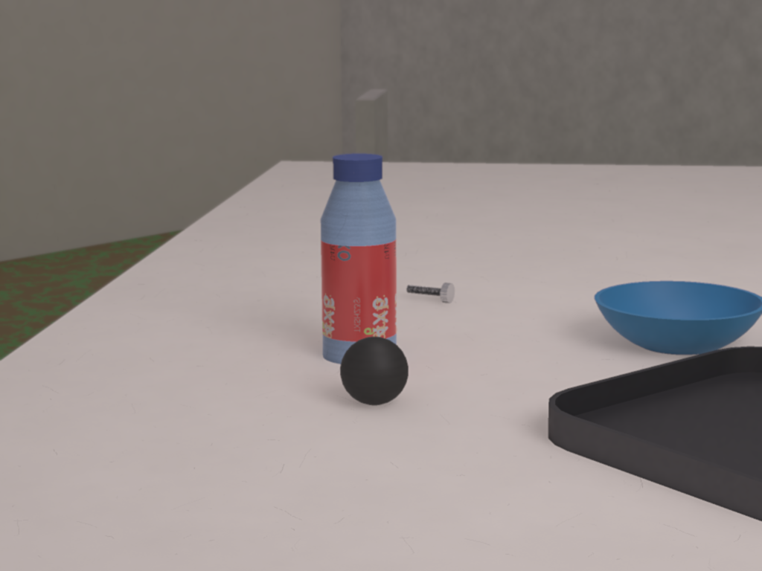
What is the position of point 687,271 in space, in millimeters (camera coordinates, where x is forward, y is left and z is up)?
(1147, -238, 11)

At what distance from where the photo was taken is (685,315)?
96.7cm

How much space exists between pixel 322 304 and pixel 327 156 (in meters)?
4.196

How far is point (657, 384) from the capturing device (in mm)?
823

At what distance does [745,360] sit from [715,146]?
3.314 metres

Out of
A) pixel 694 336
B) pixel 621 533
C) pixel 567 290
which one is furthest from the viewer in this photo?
pixel 567 290

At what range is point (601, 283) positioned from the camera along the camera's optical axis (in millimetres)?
1106

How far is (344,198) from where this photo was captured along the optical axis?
879 millimetres

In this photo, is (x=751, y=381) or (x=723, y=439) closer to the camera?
(x=723, y=439)

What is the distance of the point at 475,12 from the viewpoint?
180.89 inches

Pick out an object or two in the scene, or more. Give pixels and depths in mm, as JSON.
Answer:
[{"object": "bottle", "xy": [357, 257], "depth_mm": 879}, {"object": "bolt", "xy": [443, 293], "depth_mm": 1043}]

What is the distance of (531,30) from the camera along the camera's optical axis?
4.451 meters

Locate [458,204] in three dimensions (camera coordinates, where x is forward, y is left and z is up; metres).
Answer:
(1.454, -0.076, 0.080)

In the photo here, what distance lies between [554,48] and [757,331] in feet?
11.566

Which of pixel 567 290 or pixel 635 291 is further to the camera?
pixel 567 290

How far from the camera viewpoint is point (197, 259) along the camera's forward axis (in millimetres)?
1202

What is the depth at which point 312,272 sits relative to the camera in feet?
3.780

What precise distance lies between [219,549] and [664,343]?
1.219 feet
